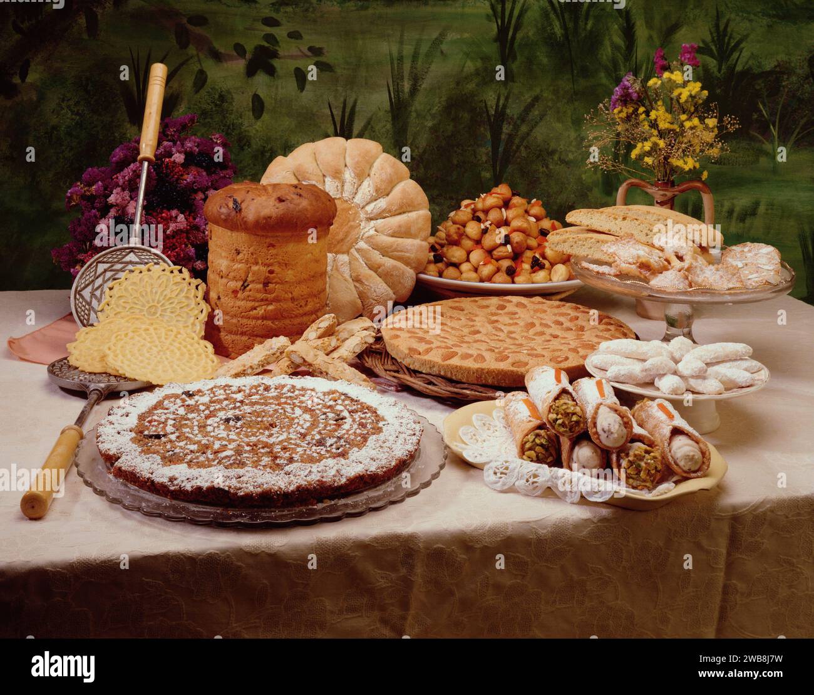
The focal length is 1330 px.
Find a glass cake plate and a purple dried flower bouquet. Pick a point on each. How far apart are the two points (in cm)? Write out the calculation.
Glass cake plate: at (265, 516), depth ≈ 110.2 cm
Purple dried flower bouquet: at (162, 198), depth ≈ 163.3 cm
Gap across the image ≈ 37.0 cm
Depth gap = 163.3 − 110.2 = 53.1 cm
Straight-line distance = √(gap across the image² + depth gap²) = √(37.0² + 53.1²) = 64.7 cm
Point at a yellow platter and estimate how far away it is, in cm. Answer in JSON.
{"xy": [622, 501], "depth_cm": 114.3}
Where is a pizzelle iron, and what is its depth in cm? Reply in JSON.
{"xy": [134, 246], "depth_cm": 153.6}
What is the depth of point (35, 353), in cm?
150.9
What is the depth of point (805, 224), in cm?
217.9
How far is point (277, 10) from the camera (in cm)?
197.5
